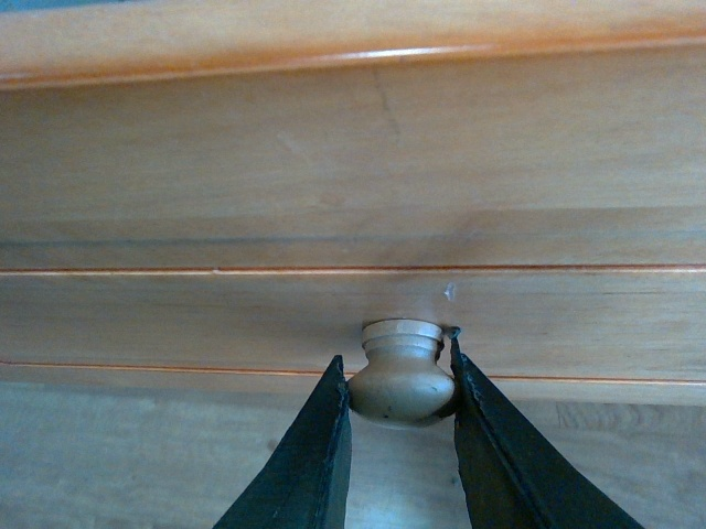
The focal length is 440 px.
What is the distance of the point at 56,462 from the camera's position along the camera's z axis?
0.429 meters

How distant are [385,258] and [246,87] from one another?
3.3 cm

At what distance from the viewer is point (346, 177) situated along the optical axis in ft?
0.186

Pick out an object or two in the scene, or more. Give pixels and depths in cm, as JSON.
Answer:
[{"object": "round knob", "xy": [402, 374], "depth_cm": 8.4}]

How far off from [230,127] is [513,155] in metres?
0.034

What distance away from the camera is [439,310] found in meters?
0.085

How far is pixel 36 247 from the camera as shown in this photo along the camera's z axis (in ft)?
0.235

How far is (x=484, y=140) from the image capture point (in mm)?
52

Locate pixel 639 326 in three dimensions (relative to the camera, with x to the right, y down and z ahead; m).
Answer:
(0.056, 0.011, 0.086)

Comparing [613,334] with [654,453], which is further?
[654,453]

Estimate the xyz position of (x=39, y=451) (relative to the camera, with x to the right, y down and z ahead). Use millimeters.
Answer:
(-315, 182, 436)

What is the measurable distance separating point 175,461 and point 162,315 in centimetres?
38.9

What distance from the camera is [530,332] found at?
0.303 ft

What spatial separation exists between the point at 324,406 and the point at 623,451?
0.395 m

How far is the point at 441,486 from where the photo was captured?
0.385 m

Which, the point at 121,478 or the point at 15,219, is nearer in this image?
the point at 15,219

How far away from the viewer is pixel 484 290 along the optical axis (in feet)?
0.251

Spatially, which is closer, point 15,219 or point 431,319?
point 15,219
